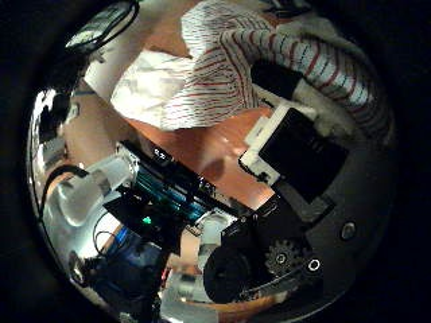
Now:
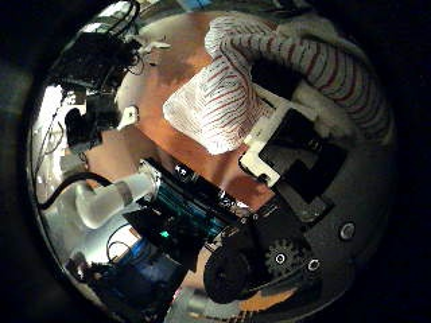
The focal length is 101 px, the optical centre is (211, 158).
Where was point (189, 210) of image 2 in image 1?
[169, 195]
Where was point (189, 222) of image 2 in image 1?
[170, 207]
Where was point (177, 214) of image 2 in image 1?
[157, 199]
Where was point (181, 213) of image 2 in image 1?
[161, 198]
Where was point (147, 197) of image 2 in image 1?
[126, 183]
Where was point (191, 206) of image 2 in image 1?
[172, 191]
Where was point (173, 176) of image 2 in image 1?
[151, 161]
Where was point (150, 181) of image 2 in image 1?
[128, 166]
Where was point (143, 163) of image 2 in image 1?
[119, 147]
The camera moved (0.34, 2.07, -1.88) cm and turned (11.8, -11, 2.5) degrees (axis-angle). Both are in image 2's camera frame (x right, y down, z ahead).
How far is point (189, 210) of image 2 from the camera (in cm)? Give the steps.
In image 1: (169, 195)
Lens distortion: small
Without the rotation = (169, 195) rotated by (-11.8, 11, -2.5) degrees = (189, 219)
Parallax in y = 219 - 210 = 9 px, too small to triangulate
Estimated depth ≈ 38.5 cm
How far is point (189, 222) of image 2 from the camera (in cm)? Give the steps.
In image 1: (170, 207)
Lens distortion: too large to triangulate
Estimated depth ≈ 40.1 cm
